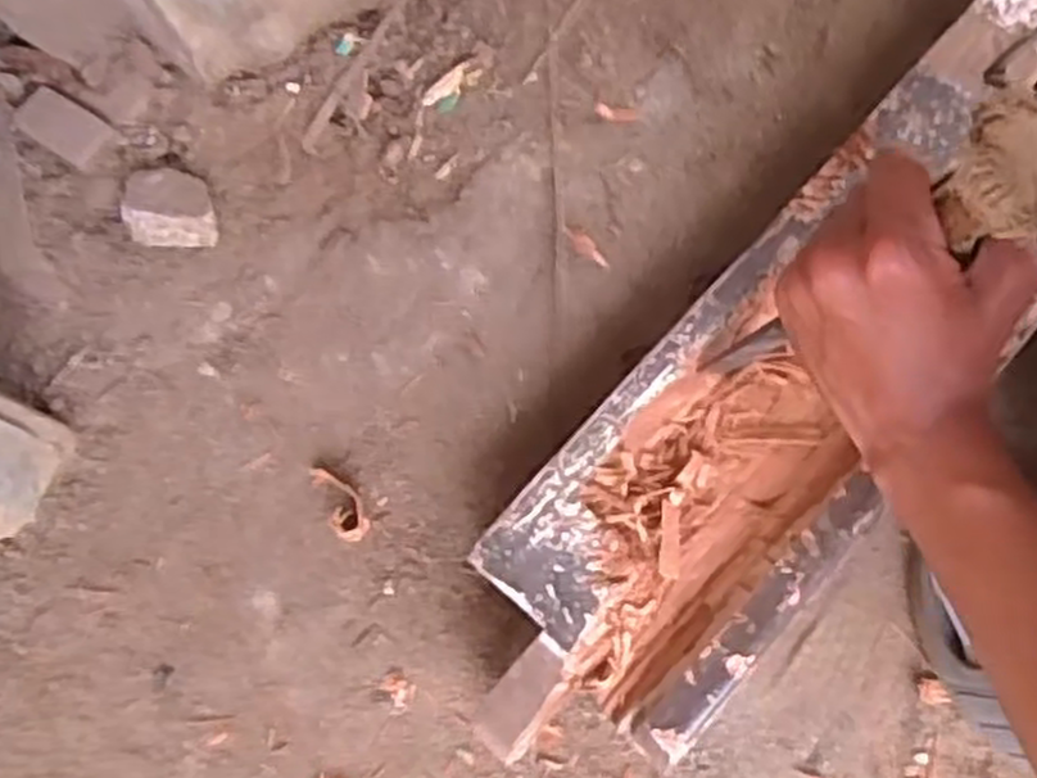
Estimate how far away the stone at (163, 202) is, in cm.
60.3
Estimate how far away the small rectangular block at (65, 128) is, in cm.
62.7
